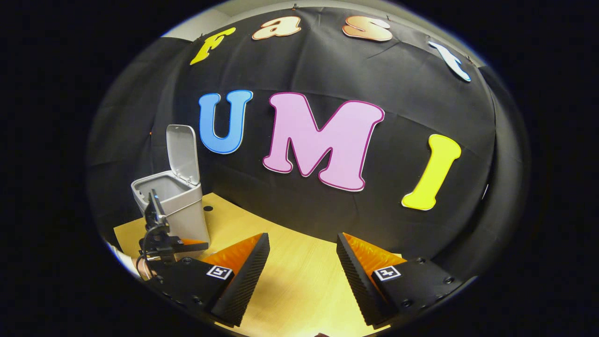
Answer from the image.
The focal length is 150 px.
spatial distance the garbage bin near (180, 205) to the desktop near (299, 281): 43.2 centimeters.
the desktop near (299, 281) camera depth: 35.6 centimeters.
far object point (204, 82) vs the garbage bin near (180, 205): Point (204, 82).
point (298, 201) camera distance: 53.3 centimeters.
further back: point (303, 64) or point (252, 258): Point (303, 64).
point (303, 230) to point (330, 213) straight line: 16.7 centimeters.
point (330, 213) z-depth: 50.5 centimeters.
